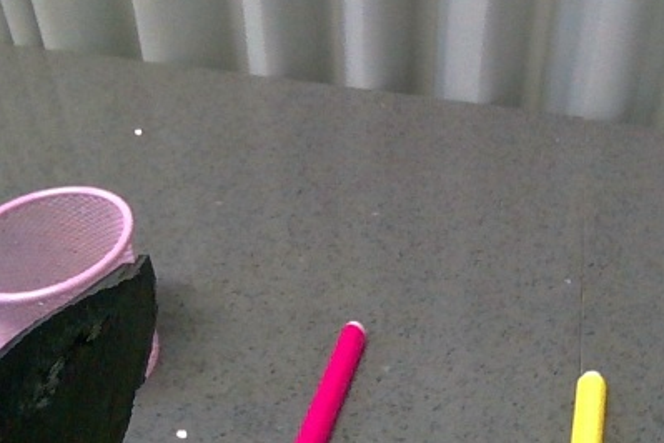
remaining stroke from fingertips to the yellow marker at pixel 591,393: 0.169 meters.
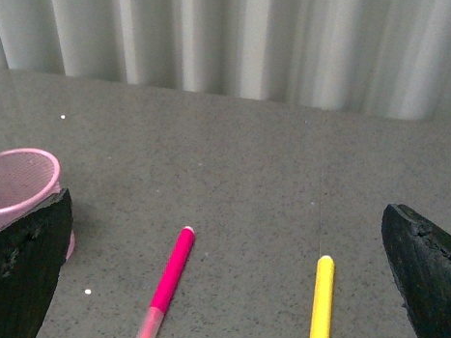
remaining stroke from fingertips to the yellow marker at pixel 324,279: 0.157 meters.
